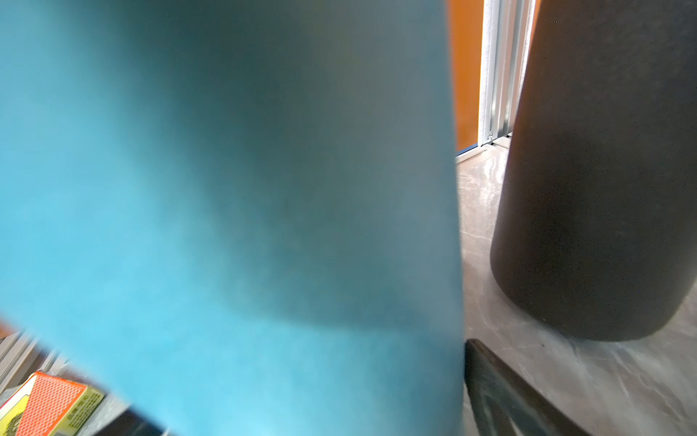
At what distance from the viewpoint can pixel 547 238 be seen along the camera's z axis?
0.137 m

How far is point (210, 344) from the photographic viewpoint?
0.087 meters

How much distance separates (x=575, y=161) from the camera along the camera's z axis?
0.112 m

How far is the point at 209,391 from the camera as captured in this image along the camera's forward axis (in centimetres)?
8.5

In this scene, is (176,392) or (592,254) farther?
(592,254)

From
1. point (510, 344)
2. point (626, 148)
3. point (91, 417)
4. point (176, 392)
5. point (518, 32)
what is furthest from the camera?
point (518, 32)

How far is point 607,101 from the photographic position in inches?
3.76

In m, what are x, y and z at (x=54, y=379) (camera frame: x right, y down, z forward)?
(-0.270, 0.147, 0.231)

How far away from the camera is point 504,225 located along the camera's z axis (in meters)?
0.167

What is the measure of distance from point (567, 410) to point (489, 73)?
1.290 ft

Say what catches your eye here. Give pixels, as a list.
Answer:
- teal wall (225, 226)

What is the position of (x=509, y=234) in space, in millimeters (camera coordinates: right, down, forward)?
(113, 13, 162)

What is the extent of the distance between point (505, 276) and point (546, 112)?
11.1 centimetres

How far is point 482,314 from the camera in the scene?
18.2 cm

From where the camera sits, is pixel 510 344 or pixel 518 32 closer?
pixel 510 344

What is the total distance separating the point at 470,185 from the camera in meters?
0.294
